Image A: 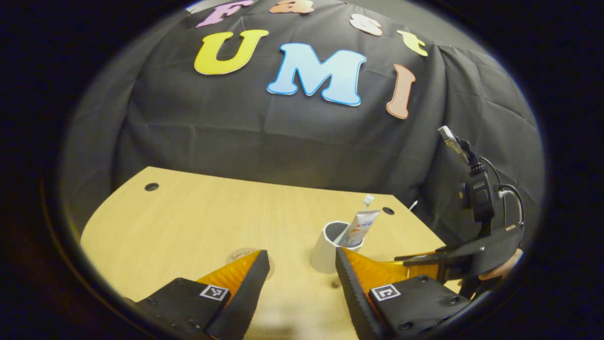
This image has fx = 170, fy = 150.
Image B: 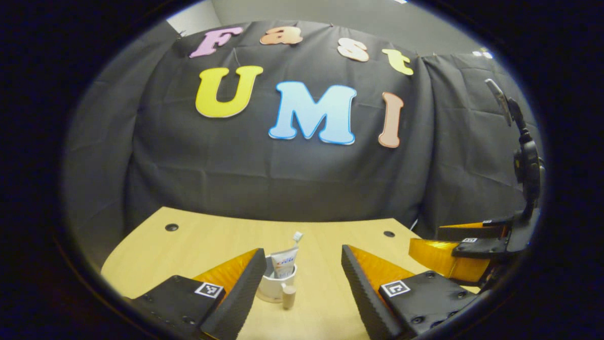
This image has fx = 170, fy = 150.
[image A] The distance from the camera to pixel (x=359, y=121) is 71.4 centimetres.
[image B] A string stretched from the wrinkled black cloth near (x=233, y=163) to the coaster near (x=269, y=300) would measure 68.0 centimetres.
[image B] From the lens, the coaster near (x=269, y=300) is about 25.6 centimetres away.
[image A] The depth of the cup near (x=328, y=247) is 26.0 centimetres.
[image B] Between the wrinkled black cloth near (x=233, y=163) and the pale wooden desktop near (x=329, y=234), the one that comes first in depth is the pale wooden desktop.
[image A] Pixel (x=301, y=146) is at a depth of 72.6 centimetres.
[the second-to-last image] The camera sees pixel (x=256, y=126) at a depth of 67.6 centimetres.
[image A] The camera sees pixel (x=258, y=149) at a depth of 71.0 centimetres.
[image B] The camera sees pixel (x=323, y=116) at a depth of 77.7 centimetres.
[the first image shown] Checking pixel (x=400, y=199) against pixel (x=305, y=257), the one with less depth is pixel (x=305, y=257).
